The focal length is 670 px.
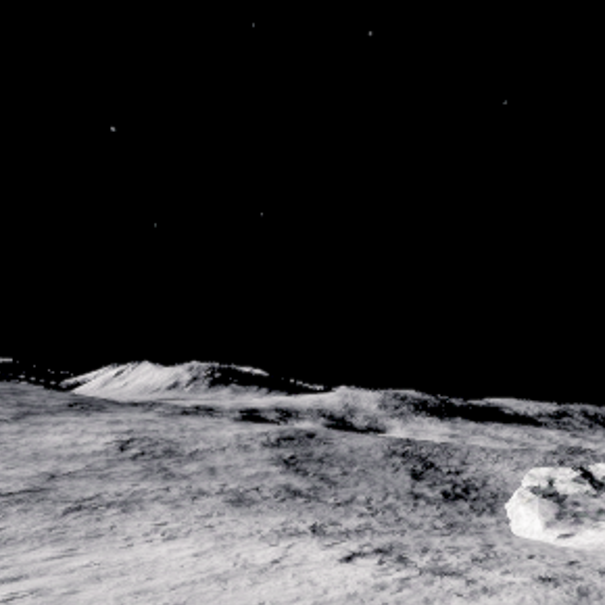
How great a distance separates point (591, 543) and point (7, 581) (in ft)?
90.4

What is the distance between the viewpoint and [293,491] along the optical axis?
188 feet

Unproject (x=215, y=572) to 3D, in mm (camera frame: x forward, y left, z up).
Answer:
(22658, 3093, -9820)

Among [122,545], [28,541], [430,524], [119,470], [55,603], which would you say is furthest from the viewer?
[119,470]

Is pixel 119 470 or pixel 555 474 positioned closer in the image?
pixel 555 474

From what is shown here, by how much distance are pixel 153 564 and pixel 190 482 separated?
113 feet

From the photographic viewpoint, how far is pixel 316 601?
1676 cm

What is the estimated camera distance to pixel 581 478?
159ft

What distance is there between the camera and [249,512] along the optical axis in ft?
150

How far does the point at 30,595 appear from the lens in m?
19.1

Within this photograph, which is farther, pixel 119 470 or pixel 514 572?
pixel 119 470

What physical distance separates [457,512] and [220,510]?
2020 centimetres

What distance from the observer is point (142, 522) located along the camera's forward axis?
131ft

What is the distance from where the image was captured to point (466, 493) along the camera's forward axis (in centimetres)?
6365

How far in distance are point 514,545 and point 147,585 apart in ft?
69.6

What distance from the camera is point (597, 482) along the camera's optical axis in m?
48.1

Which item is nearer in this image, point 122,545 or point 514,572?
point 514,572

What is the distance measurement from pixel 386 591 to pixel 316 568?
5.72 meters

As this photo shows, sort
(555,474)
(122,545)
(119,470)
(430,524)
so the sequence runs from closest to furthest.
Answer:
(122,545)
(430,524)
(555,474)
(119,470)

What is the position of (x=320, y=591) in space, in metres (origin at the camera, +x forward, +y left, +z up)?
(18.37, -0.51, -8.52)

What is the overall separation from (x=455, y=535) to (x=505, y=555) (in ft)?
40.9

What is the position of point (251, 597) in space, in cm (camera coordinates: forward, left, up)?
(1766, 143, -838)

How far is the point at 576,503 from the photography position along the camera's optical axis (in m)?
42.8
